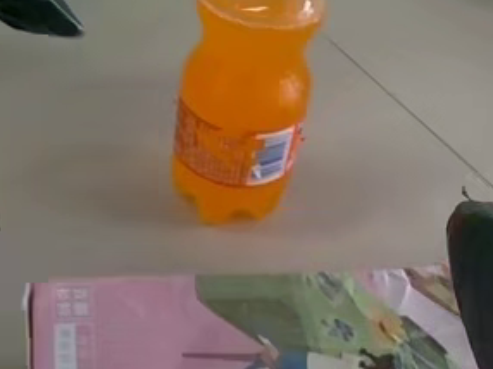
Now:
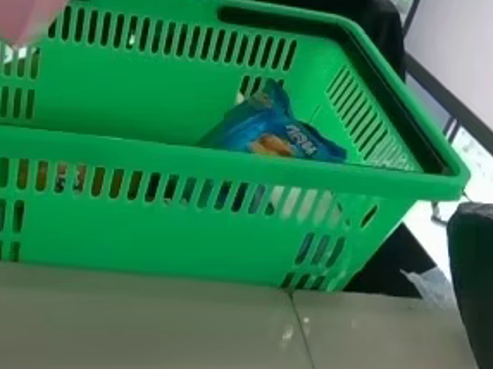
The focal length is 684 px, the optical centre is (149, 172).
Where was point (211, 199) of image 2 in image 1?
out of view
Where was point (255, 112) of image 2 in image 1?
out of view
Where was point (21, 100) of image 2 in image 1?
out of view
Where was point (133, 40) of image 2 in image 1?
out of view
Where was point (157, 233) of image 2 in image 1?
out of view
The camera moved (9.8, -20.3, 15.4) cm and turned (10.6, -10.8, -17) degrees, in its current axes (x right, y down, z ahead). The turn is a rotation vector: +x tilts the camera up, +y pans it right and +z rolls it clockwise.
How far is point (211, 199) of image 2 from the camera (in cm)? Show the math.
Match in image 1: out of view, so can't triangulate
Estimated depth ≈ 46.3 cm
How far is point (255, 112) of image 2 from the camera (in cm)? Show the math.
Match in image 1: out of view, so can't triangulate
Estimated depth ≈ 64.1 cm
